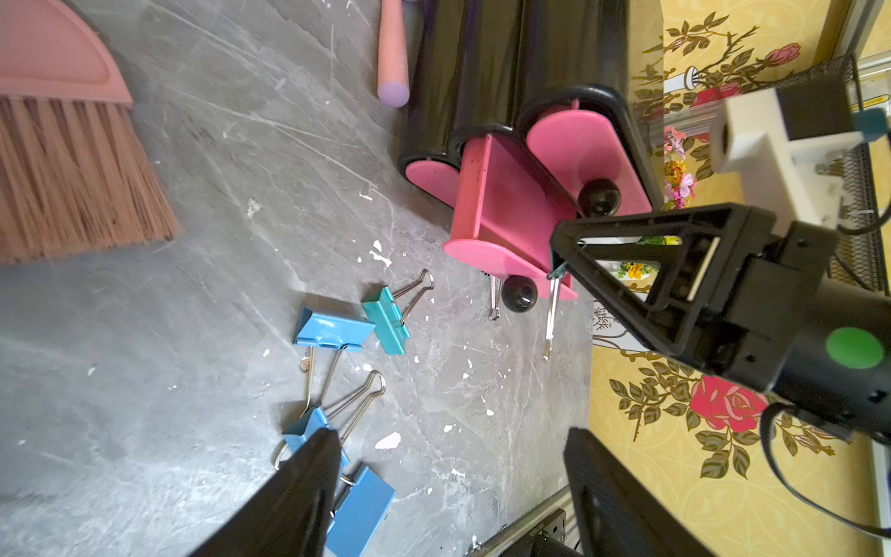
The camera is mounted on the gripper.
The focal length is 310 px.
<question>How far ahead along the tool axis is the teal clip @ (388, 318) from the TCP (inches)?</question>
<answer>5.8 in.</answer>
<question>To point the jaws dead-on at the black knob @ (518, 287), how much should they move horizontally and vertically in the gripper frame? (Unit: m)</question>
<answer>Right 0.058 m / down 0.037 m.</answer>
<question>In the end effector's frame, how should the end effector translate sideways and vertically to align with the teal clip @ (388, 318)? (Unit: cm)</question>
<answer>Left 4.8 cm / down 5.9 cm.</answer>
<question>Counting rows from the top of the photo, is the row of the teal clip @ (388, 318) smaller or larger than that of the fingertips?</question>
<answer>Smaller.</answer>
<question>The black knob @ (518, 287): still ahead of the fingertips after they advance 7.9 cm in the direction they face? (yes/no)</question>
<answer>Yes.</answer>
